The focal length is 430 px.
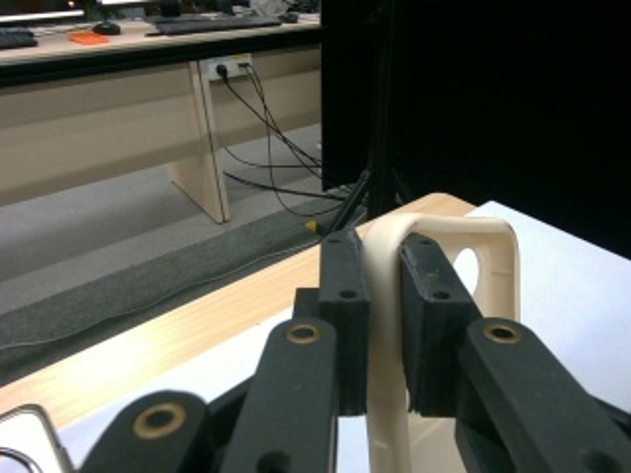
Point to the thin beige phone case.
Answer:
[493,253]

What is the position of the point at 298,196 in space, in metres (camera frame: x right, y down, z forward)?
(-0.075, -0.190, 2.017)

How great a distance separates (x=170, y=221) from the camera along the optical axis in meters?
1.892

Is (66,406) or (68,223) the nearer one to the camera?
(66,406)

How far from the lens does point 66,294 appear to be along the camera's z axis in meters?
1.521

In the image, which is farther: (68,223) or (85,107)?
(68,223)

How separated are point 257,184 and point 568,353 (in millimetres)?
1875

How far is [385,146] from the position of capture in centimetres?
147.3

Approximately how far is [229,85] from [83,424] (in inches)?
55.45

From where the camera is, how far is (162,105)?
59.14 inches

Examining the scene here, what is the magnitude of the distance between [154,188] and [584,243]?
6.594ft

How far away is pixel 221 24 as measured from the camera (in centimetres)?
156.8

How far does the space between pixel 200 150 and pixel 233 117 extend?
0.595 feet

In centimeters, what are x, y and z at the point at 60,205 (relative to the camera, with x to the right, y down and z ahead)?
(-119.6, -14.4, 207.6)

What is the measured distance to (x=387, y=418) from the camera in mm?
100

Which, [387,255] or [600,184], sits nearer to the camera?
[387,255]

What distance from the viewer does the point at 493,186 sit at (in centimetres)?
122.1

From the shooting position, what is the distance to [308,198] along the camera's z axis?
2002 millimetres
